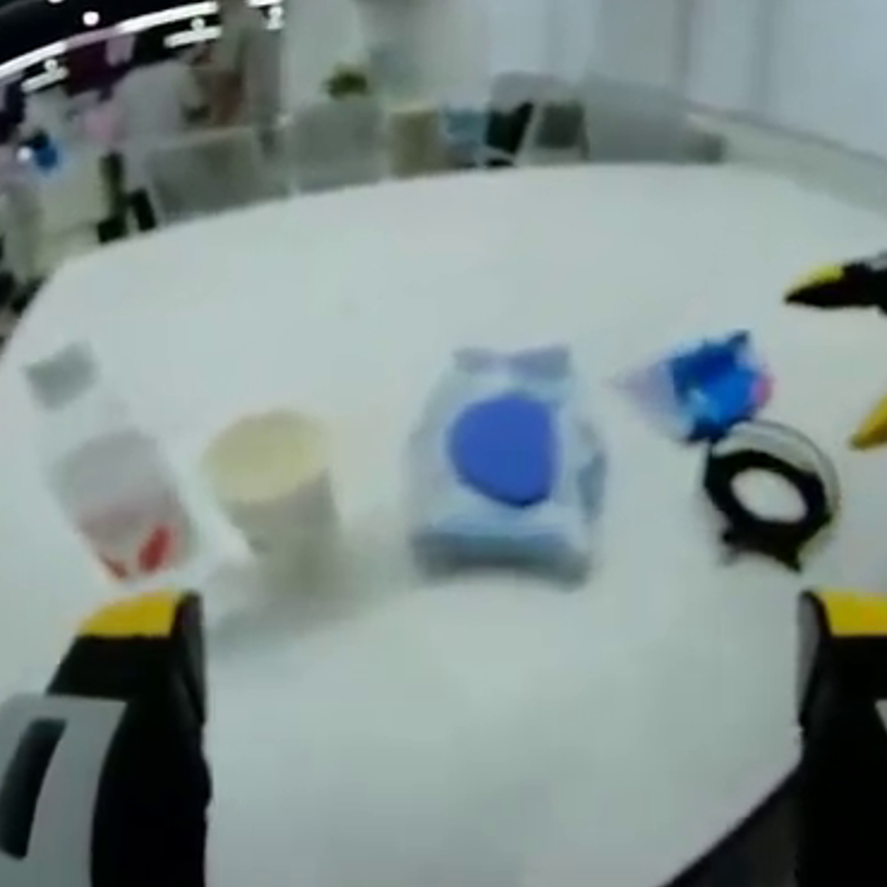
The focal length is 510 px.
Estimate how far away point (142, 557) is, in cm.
18.4
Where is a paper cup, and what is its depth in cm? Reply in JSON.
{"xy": [267, 466], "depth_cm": 23.8}
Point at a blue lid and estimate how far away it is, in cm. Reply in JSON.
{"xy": [507, 432], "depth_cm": 37.1}
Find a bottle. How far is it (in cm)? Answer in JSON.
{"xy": [111, 480], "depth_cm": 16.5}
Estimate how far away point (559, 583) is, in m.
0.28
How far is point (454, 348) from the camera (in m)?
0.49
